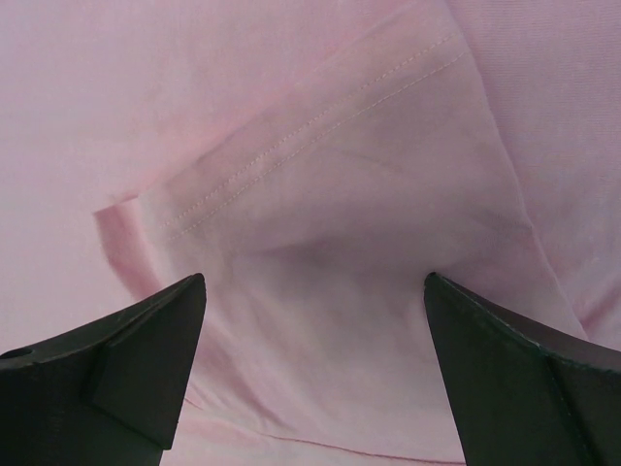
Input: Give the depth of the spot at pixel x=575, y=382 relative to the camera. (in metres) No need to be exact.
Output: 0.06
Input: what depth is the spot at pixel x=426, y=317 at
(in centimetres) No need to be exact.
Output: 15
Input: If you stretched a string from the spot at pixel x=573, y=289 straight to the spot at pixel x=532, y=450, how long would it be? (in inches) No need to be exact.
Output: 3
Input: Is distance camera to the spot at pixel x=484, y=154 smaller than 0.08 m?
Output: no
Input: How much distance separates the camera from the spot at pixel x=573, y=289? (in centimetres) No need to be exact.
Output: 14
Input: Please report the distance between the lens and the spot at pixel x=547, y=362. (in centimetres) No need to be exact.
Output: 7
